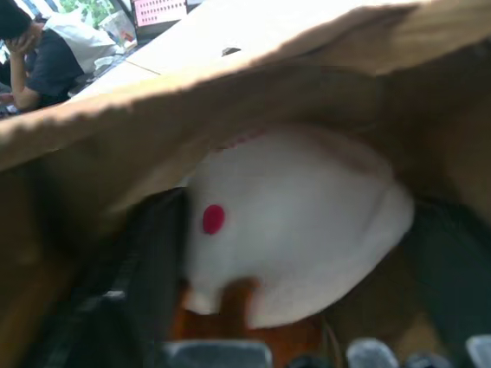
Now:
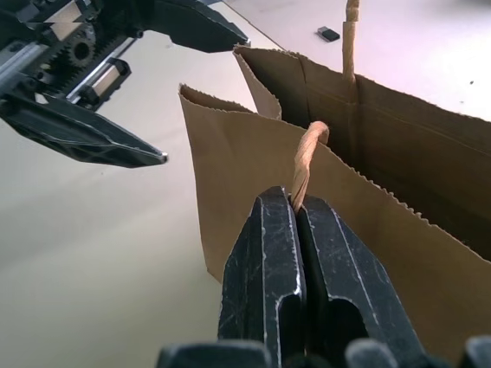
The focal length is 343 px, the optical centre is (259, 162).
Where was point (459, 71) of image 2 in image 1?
hidden
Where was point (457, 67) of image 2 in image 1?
hidden
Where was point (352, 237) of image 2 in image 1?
on the gripper
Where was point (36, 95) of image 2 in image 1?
out of view
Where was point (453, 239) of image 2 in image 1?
on the gripper
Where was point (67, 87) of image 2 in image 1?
out of view
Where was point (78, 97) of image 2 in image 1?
out of view
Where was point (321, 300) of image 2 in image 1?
on the gripper
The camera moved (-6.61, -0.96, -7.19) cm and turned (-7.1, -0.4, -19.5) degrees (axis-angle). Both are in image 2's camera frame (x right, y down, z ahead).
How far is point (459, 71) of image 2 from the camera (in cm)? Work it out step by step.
Same point in image 1: hidden, so can't triangulate
Depth ≈ 35.2 cm
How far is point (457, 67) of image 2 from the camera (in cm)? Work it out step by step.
Same point in image 1: hidden, so can't triangulate
Depth ≈ 35.7 cm
